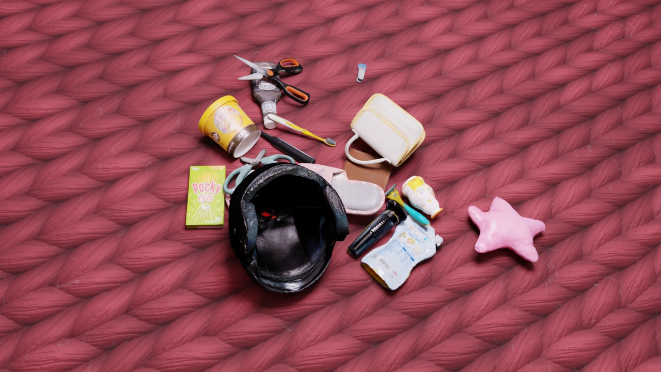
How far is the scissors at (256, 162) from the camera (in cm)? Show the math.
Opposite edges: (223, 191), (292, 157)
Real span across the view: about 18.2 cm
Span in pixels = sqrt((292 - 223)^2 + (191 - 157)^2) = 77 px
Focal length: about 470 px
Distance from the camera = focal length * real span / span in pixels = 470 * 18.2 / 77 = 111.1 cm
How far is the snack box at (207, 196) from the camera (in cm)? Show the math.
Opposite edges: (206, 165), (204, 228)
Real span across the view: about 15.0 cm
Span in pixels = sqrt((206 - 204)^2 + (228 - 165)^2) = 63 px
Distance from the camera = focal length * real span / span in pixels = 470 * 15.0 / 63 = 111.9 cm
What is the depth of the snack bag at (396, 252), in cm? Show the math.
Opposite edges: (374, 278), (430, 225)
Real span across the view: about 18.0 cm
Span in pixels = sqrt((430 - 374)^2 + (278 - 225)^2) = 77 px
Distance from the camera = focal length * real span / span in pixels = 470 * 18.0 / 77 = 109.9 cm
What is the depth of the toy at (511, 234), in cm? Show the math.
Opposite edges: (473, 222), (544, 223)
Real span across the view: about 17.0 cm
Span in pixels = sqrt((544 - 473)^2 + (223 - 222)^2) = 71 px
Distance from the camera = focal length * real span / span in pixels = 470 * 17.0 / 71 = 112.5 cm
